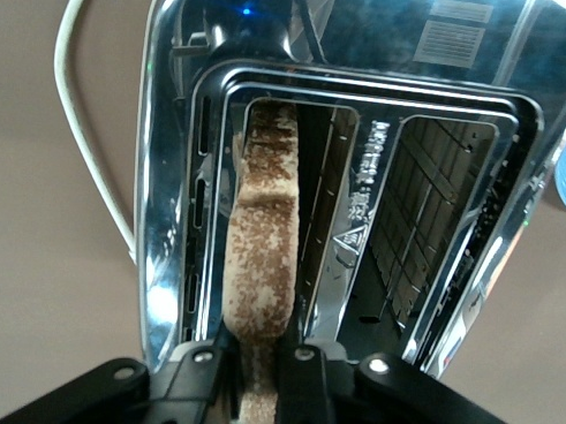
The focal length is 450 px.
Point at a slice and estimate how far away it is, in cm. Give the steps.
Location: (264, 229)
Edge pixels: (224, 261), (296, 266)
Apparent size = √((296 - 224)² + (266 - 261)²) = 72 px
Real size ≈ 2.1 cm
Distance from the camera = focal length · real size / apparent size = 450 · 2.1 / 72 = 13.1 cm
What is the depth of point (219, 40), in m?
0.129
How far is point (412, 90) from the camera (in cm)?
14.2
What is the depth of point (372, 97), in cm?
14.2
